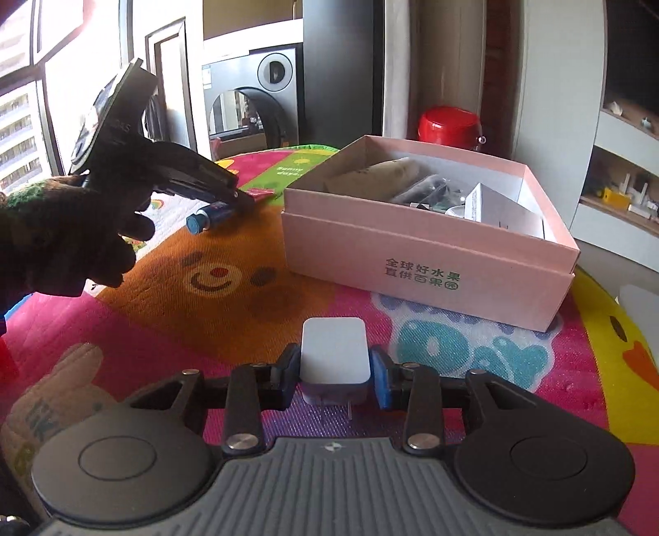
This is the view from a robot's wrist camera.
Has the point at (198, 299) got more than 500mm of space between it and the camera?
No

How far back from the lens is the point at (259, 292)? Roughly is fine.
218mm

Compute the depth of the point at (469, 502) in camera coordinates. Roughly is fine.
39mm

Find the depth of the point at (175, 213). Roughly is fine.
326mm

